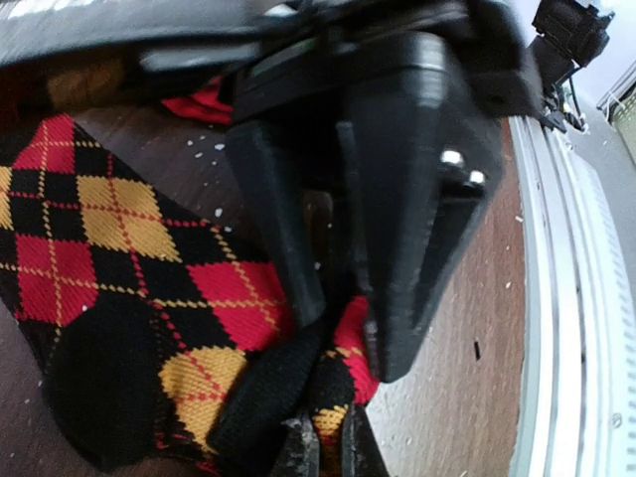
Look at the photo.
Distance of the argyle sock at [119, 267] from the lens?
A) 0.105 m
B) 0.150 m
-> A)
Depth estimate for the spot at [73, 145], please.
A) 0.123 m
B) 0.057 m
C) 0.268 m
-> A)
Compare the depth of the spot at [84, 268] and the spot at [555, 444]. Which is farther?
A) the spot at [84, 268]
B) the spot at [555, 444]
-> B)
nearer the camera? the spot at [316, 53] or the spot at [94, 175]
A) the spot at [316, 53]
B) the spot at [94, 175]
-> A)
